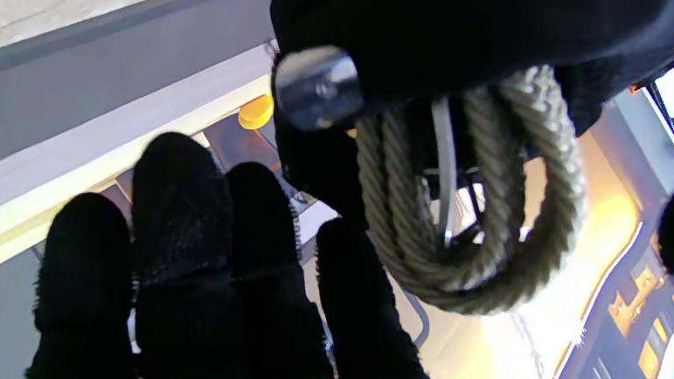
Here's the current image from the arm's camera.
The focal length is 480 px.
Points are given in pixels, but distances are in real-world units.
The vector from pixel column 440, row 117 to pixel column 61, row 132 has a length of 37.7 cm.
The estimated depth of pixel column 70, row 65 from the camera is 40.5 cm.
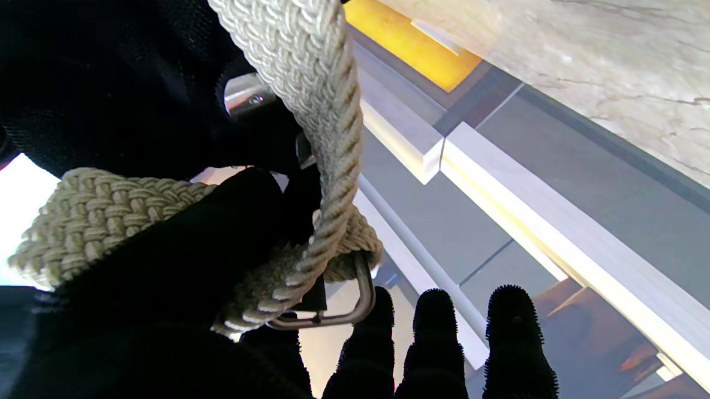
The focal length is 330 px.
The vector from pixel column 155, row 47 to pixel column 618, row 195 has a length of 41.5 cm.
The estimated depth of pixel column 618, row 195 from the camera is 33.9 cm.
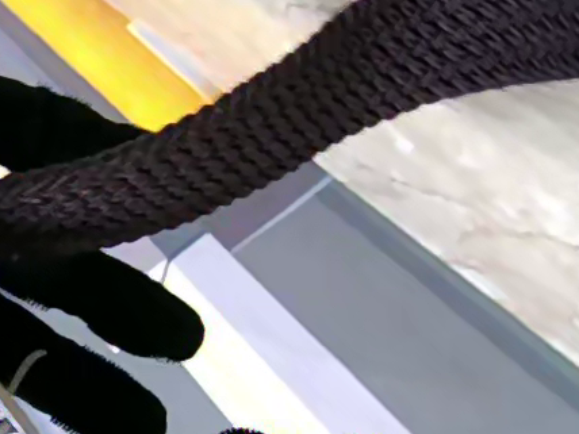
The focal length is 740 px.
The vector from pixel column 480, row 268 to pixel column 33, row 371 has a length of 31.4 cm.
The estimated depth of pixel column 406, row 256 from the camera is 48.3 cm.
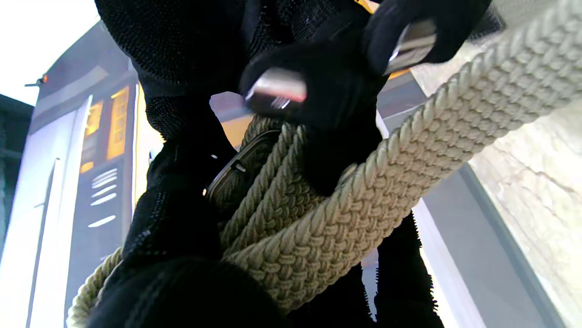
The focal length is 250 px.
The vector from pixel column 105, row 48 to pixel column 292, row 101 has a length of 111.3 cm.
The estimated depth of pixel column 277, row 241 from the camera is 6.3 cm.
